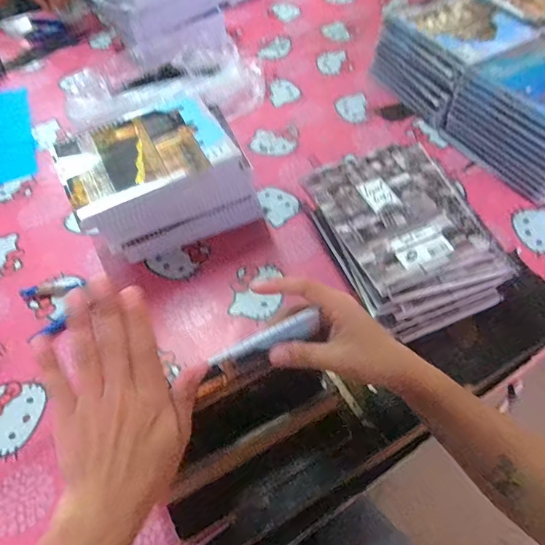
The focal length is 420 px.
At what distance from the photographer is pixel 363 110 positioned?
76.1 centimetres

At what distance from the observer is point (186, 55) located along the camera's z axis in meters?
0.82

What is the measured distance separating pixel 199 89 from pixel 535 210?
0.57 m

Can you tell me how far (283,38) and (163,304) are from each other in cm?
68.7

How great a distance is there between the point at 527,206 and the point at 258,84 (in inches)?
19.91

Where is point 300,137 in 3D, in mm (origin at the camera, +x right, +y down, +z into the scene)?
(49, -236, 737)

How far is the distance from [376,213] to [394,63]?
0.39 metres

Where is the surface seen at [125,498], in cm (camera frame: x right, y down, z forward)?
(-9.9, 15.2, 28.3)

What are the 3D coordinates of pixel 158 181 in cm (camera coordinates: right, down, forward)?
(-13.2, -10.6, 48.8)

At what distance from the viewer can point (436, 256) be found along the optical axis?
47.3 centimetres

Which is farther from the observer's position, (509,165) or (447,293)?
(509,165)

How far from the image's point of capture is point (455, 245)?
0.48 meters

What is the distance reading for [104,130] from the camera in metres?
0.54

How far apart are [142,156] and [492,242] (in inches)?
16.67

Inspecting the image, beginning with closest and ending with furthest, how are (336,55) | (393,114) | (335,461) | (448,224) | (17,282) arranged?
(335,461), (448,224), (17,282), (393,114), (336,55)

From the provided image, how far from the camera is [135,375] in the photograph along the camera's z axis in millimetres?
301

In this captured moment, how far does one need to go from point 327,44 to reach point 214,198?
0.57 meters

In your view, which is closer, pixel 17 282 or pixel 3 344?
pixel 3 344

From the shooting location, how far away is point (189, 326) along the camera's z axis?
534 mm

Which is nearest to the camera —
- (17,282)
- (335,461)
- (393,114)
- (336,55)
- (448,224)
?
(335,461)

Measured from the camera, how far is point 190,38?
81.1cm

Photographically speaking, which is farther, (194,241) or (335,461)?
(194,241)

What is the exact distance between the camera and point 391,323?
0.48 metres
